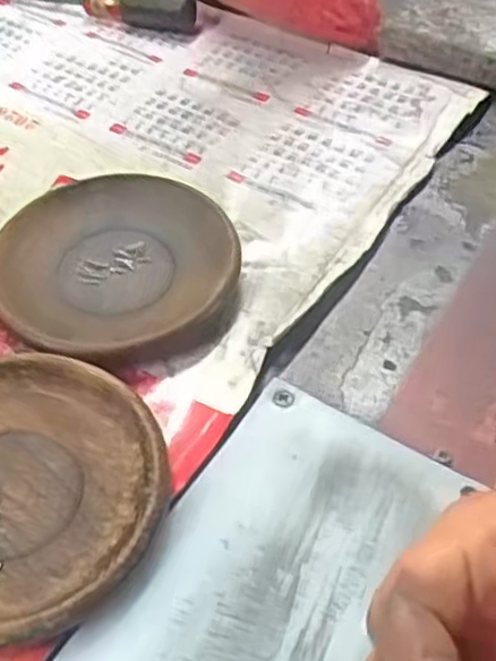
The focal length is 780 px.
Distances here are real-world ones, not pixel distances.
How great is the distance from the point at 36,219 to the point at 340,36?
236 mm

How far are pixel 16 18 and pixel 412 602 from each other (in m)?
0.462

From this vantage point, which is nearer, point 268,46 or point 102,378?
point 102,378

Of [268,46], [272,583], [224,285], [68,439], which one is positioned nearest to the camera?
[272,583]

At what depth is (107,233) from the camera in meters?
0.377

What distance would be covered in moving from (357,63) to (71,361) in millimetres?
282

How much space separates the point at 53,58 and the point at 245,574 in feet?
1.174

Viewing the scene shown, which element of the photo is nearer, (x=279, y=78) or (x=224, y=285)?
(x=224, y=285)

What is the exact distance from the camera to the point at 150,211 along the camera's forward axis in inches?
15.06

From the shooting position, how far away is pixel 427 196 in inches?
15.89

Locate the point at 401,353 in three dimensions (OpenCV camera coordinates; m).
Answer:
(0.067, 0.010, 0.339)

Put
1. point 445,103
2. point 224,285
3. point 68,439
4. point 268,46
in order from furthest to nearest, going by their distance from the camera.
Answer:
point 268,46
point 445,103
point 224,285
point 68,439

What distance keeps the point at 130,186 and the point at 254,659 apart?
23.3 cm

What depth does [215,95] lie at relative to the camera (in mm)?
459

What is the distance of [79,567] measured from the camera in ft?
0.869

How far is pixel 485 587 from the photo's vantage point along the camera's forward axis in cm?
21.6

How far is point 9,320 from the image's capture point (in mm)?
330

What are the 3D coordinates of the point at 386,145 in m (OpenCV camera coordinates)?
(0.077, -0.102, 0.426)

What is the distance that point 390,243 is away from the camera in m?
0.381

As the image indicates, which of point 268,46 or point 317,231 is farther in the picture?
point 268,46

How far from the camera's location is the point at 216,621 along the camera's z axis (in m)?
0.258

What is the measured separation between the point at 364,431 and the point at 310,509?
4.0 centimetres

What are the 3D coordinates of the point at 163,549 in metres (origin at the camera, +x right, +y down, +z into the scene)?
(-0.029, 0.075, 0.271)
